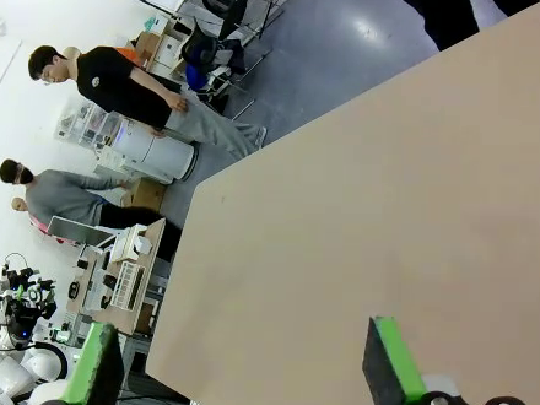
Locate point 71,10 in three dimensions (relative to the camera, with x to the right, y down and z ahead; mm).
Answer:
(-1896, -1905, 3771)

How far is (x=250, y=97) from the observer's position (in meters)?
3.840

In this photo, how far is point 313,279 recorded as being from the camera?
2.271ft

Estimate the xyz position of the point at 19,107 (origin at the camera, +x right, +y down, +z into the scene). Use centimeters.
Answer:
(-243.0, -95.3, 379.7)

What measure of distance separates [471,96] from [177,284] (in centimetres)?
93.0

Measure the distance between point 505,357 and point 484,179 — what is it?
20.5cm

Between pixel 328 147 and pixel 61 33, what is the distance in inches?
168.00

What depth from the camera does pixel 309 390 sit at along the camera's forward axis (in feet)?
1.947

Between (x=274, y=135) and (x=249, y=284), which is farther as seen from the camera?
(x=274, y=135)

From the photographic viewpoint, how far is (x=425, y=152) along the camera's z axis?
1.916 ft

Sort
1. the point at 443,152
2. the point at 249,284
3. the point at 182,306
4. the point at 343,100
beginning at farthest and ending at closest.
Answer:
1. the point at 343,100
2. the point at 182,306
3. the point at 249,284
4. the point at 443,152

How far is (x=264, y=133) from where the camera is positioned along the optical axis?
3.318 m

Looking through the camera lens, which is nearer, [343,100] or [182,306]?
[182,306]

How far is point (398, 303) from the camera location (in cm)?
52.6

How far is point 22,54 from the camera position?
151.60 inches

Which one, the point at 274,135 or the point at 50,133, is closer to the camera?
the point at 274,135

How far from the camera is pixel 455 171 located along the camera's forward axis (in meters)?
0.526

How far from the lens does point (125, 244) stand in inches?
85.82

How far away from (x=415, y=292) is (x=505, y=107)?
9.89 inches

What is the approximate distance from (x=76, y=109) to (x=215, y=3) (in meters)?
1.700

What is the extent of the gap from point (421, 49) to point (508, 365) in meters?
2.001

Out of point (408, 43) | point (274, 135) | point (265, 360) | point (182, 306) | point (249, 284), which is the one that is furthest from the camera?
point (274, 135)

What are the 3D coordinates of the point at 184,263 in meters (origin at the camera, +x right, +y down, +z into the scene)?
(-0.237, 0.170, 1.220)
